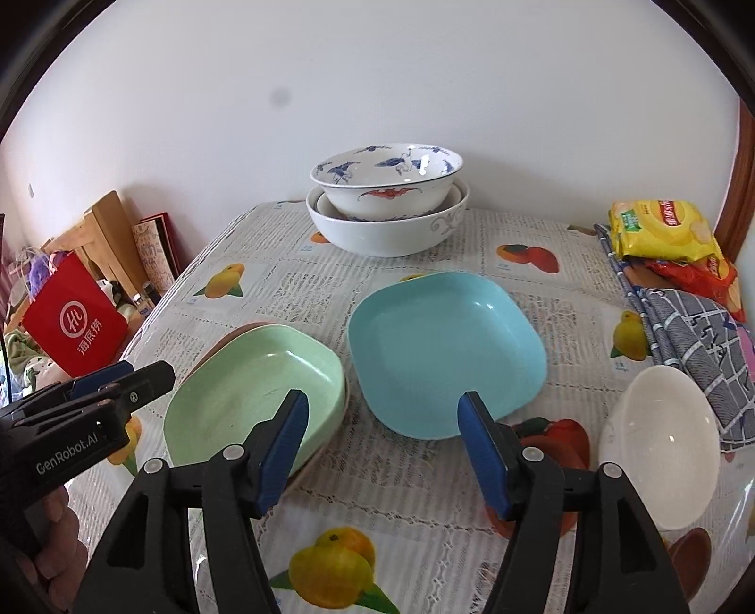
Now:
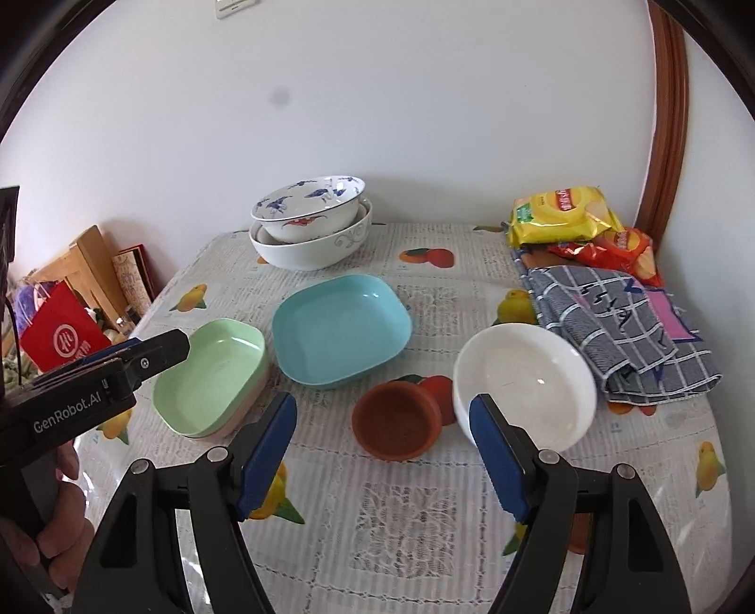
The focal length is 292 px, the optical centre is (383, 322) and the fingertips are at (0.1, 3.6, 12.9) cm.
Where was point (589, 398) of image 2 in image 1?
[717, 461]
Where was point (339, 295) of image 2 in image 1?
[437, 299]
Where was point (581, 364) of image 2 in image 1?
[713, 419]
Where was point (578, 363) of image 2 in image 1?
[713, 419]
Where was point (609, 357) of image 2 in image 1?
[729, 409]
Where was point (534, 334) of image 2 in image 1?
[685, 386]
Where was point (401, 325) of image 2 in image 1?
[532, 352]
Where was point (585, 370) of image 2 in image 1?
[715, 427]
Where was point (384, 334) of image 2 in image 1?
[508, 362]
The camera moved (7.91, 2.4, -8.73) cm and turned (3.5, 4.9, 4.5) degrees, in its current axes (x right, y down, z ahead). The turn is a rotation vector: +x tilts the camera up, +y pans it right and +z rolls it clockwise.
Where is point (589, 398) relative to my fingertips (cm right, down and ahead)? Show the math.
Same point in image 1: (717, 461)
Lens distortion: too large to triangulate
Depth ≈ 18.5 cm
Right of the camera ≈ 16.5 cm
Down from the camera ≈ 6.1 cm
From the fingertips = (right, down, depth) - fingertips = (16.5, 6.1, 18.5) - (0.1, 3.6, 12.9) = (16.4, 2.5, 5.6) cm
Would the fingertips close on that exact spot? no
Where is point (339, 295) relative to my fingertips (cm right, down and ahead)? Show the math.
Same point in image 1: (437, 299)
Lens distortion: small
Corrected for the turn = (437, 299) rotated by (-3.5, -4.9, -4.5) degrees = (410, 314)
Parallax in x = 410 - 339 = 71 px
Pixels from centre = 410 - 383 = 27 px
Depth = (focal length * move right - pixels from centre * move ahead) / parallax = (292 * 7.91 - 27 * (-8.73)) / 71 = (2309.72 - (-235.71)) / 71 = 2545.43 / 71 = 35.9 cm
Right of the camera = (x - centre x) * depth / focal length = (339 - 383) * 35.9 / 292 = -5.4 cm
Down from the camera = (y - centre y) * depth / focal length = (295 - 322) * 35.9 / 292 = -3.3 cm
From the fingertips = (right, down, depth) - fingertips = (-5.4, -3.3, 35.9) - (0.1, 3.6, 12.9) = (-5.5, -6.9, 23.0) cm
Would the fingertips close on that exact spot? no
